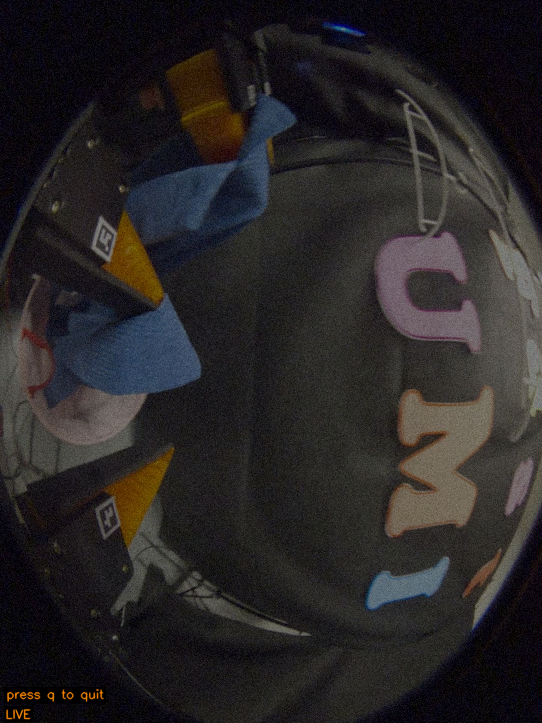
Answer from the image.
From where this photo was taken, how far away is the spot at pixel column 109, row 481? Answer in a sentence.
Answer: The spot at pixel column 109, row 481 sits about 0.067 metres away.
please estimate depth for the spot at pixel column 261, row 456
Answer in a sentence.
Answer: I'd estimate 0.509 metres.
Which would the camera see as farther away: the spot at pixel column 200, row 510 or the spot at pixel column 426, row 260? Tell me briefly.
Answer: the spot at pixel column 200, row 510
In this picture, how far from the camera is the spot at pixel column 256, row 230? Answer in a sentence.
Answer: I'd say 0.578 metres.
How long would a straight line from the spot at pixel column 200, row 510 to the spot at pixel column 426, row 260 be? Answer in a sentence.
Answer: That's roughly 0.959 metres.
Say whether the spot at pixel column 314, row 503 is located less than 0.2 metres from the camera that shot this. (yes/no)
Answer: no
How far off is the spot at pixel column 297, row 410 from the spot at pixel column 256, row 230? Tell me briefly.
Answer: ~0.472 metres
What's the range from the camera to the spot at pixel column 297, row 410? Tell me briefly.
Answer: Depth: 0.484 metres.
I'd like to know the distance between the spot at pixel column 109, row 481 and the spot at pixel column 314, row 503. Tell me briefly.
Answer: About 0.492 metres.
